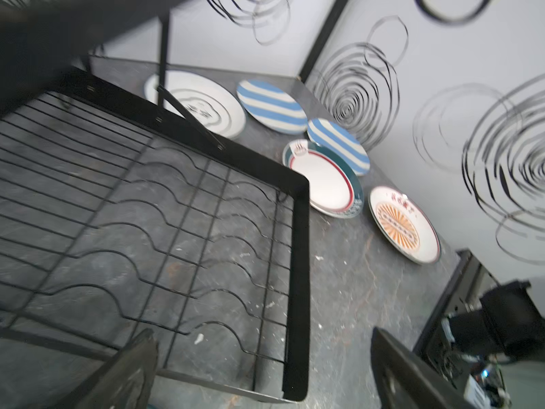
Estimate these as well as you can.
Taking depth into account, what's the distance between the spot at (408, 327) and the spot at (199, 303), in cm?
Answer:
34.9 centimetres
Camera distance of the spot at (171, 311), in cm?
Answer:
24.3 centimetres
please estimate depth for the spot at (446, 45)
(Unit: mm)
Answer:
554 millimetres
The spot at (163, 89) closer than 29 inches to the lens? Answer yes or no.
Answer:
yes
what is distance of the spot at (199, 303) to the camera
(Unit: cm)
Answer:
26.0 centimetres
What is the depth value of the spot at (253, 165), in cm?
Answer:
37.0 centimetres
